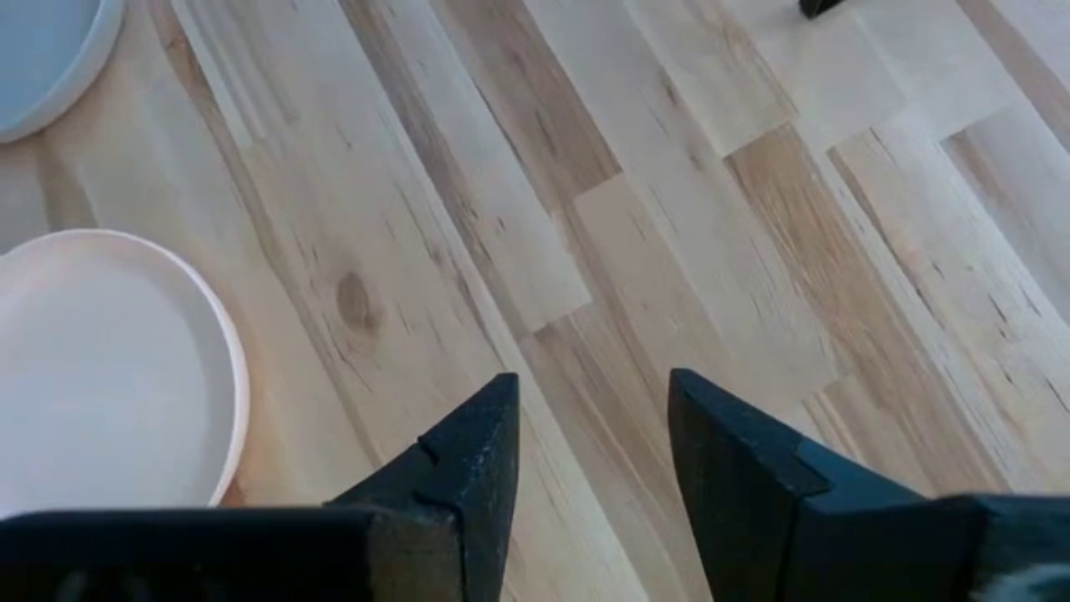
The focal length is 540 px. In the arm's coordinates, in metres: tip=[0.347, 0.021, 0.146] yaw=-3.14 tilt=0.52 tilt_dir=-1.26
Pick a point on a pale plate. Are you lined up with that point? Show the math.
Pale plate: pixel (124, 377)
Going straight down, the gripper lands at: (621, 383)
Offset right in the image ≈ -0.267 m
Offset up in the image ≈ 0.001 m
Image right, in the arm's axes = (cos(yaw), sin(yaw)) = (cos(-3.14), sin(-3.14)) = (-1.000, -0.002)
Image up, in the arm's axes = (-sin(yaw), cos(yaw)) = (0.002, -1.000)
Move = offset right × image right + offset up × image up = -0.267 × (-1.000, -0.002) + 0.001 × (0.002, -1.000) = (0.267, 0.000) m
Goal = tip + move = (0.347, 0.021) + (0.267, 0.000) = (0.614, 0.021) m
Distance to move = √(0.267² + 0.000²) = 0.267 m
Lined up (within 0.02 m)? 0.267 ≥ 0.02, so no
